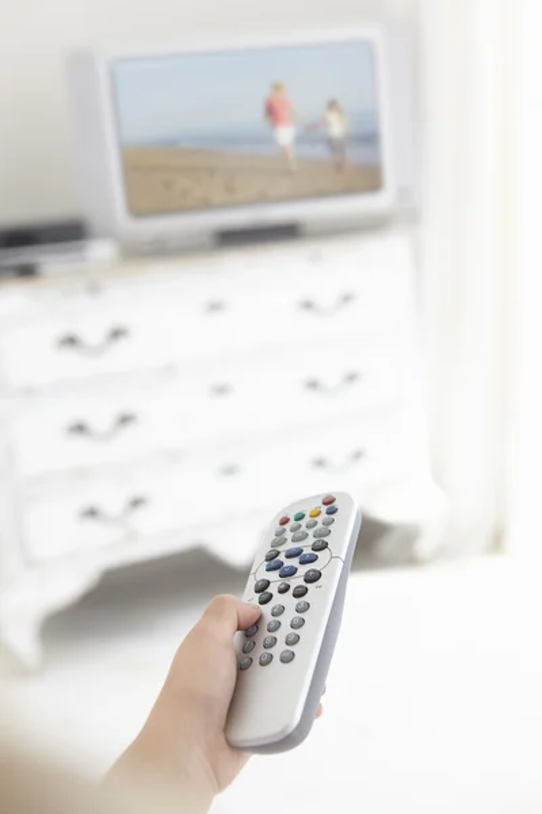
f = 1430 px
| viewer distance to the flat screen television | 327 centimetres. |
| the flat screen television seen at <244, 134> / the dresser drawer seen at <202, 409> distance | 63 centimetres. |
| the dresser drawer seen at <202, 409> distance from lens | 324 centimetres. |
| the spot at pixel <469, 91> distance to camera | 341 centimetres. |
